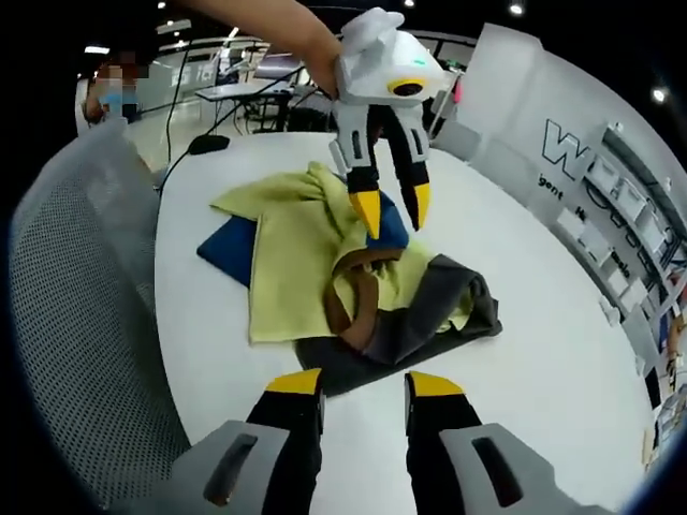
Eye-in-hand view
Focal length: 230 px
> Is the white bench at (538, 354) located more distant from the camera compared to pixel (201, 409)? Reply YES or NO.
YES.
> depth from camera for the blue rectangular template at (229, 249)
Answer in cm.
About 20.8 centimetres.
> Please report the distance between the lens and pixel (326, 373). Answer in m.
About 0.152 metres.
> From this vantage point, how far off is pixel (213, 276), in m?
About 0.185 metres.
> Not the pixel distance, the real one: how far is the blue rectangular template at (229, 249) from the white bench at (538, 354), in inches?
About 16.0 inches.
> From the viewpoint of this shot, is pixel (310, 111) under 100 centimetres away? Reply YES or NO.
NO.
